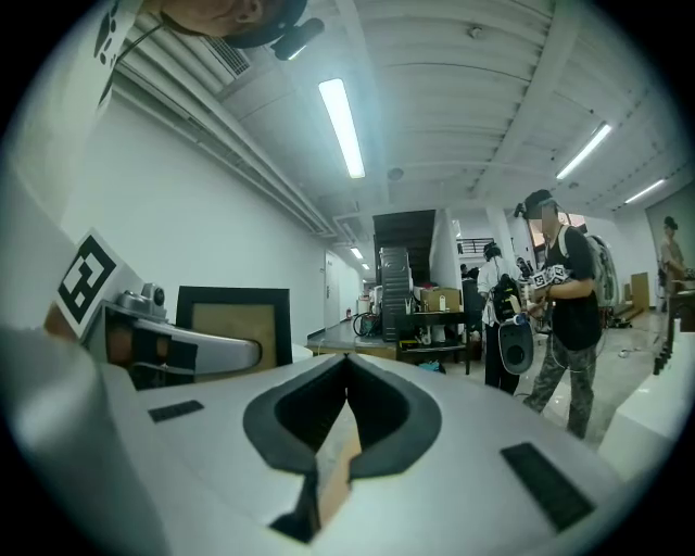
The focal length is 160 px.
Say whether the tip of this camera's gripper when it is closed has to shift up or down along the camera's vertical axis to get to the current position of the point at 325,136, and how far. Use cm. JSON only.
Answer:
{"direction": "up", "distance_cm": 145.7}

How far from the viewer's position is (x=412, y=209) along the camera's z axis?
2.661 metres

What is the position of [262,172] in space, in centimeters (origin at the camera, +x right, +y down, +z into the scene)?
(-95.5, -117.8, 156.1)

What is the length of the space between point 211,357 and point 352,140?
5.788 feet

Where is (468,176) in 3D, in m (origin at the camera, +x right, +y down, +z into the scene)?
(1.903, -1.546, 1.968)

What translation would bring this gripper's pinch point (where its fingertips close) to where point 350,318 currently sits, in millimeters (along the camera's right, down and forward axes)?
(145, 1478, 5578)

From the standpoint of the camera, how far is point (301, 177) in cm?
212.7

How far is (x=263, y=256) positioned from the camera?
2.039m

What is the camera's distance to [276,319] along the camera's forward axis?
0.148 m

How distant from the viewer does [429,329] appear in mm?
2100

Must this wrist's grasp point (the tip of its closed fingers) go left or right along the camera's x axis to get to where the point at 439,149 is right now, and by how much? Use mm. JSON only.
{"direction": "right", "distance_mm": 1165}

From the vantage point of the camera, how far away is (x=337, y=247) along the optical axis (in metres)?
4.754

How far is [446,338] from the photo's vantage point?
7.846 ft

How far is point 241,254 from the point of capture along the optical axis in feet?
5.561

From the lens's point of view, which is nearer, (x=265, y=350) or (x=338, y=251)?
(x=265, y=350)

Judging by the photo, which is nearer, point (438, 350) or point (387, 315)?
point (438, 350)

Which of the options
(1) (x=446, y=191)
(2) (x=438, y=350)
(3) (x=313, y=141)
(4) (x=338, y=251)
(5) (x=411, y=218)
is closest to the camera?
(3) (x=313, y=141)

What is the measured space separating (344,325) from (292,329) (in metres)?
2.295

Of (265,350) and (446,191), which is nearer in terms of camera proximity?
(265,350)

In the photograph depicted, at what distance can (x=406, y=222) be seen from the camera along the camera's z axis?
312.6 cm

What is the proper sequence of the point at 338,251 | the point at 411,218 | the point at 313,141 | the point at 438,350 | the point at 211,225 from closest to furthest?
the point at 211,225, the point at 313,141, the point at 438,350, the point at 411,218, the point at 338,251

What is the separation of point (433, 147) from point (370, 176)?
3.100ft

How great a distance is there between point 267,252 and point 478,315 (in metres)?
3.422

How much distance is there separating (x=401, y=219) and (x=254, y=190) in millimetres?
2619

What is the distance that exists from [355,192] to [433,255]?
93.44 inches

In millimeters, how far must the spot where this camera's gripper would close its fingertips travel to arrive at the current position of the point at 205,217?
1881

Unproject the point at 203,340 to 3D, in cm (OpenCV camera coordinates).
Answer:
(-10.9, 5.0, 9.7)
